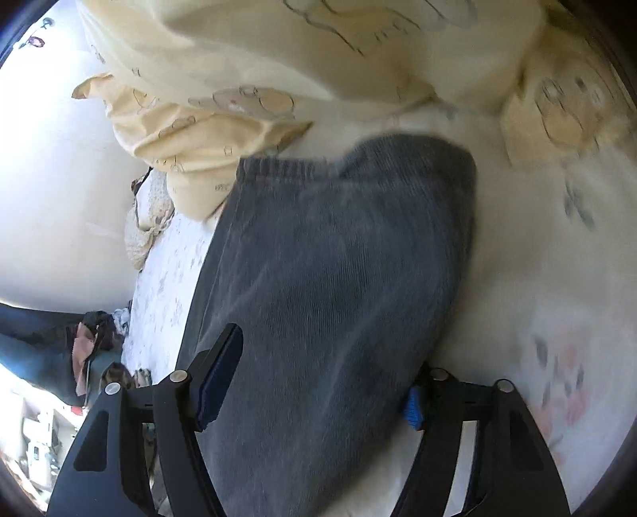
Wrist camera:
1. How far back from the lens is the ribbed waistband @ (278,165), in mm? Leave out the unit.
195
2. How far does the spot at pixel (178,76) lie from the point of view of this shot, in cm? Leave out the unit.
10.2
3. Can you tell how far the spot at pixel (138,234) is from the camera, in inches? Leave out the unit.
34.4
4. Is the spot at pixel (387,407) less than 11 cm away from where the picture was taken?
Yes.
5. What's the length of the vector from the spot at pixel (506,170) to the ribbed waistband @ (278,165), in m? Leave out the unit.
0.170
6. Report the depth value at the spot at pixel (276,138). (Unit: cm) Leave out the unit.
22.3
